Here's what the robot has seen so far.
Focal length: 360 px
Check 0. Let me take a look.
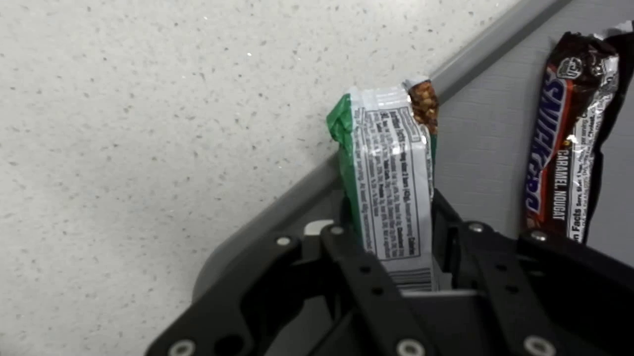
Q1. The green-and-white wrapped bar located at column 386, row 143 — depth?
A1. 0.144 m

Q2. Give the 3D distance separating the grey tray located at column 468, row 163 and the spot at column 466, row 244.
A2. 0.111 m

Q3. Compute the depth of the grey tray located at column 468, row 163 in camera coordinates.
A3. 0.212 m

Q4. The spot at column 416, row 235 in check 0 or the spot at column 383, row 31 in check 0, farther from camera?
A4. The spot at column 383, row 31 in check 0

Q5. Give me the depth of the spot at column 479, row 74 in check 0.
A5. 0.199 m

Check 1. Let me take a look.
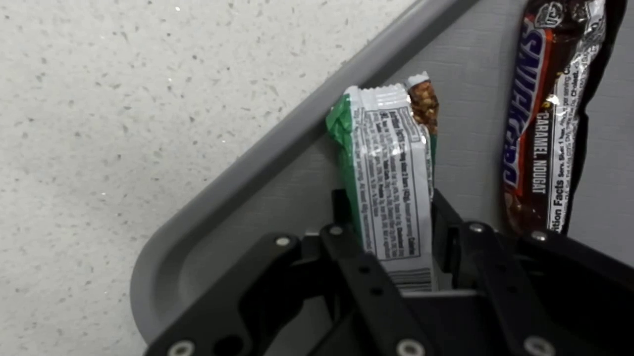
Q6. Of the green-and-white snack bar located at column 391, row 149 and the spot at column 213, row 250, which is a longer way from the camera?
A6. The spot at column 213, row 250

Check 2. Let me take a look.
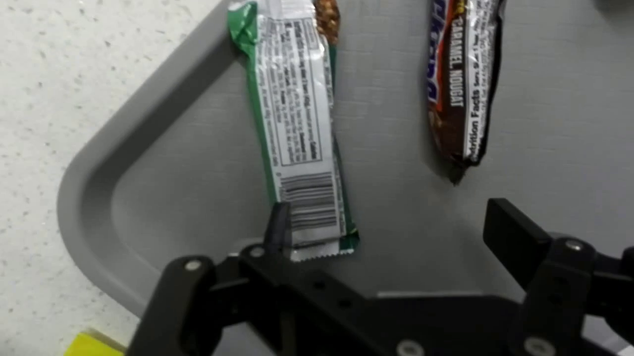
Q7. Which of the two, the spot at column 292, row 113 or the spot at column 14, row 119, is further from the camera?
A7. The spot at column 14, row 119

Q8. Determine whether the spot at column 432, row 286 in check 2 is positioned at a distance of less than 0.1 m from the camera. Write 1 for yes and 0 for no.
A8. 0

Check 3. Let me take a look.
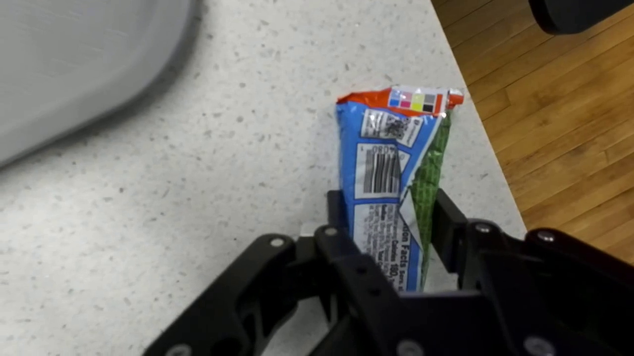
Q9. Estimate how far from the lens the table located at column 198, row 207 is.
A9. 0.165 m

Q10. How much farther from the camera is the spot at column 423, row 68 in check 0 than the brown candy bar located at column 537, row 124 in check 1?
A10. 0.031 m

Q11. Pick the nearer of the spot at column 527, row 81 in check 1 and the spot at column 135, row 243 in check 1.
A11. The spot at column 527, row 81 in check 1

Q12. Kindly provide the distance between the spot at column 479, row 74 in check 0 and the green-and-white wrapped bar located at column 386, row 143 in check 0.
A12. 0.093 m

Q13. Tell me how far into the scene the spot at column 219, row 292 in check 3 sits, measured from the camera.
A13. 0.095 m

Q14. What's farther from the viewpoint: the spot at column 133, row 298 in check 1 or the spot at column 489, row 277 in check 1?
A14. The spot at column 133, row 298 in check 1

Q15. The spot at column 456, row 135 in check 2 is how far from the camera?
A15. 0.168 m

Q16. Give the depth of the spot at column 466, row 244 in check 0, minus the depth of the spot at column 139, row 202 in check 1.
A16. -0.077 m

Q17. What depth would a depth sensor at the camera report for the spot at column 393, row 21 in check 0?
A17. 0.193 m

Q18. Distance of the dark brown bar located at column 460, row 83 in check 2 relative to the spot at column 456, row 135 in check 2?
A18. 0.023 m

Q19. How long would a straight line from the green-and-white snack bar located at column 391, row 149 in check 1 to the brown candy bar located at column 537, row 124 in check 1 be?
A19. 0.079 m

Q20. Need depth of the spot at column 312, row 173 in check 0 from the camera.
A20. 0.192 m

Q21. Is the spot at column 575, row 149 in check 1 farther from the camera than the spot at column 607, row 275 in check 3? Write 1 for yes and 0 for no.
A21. 1

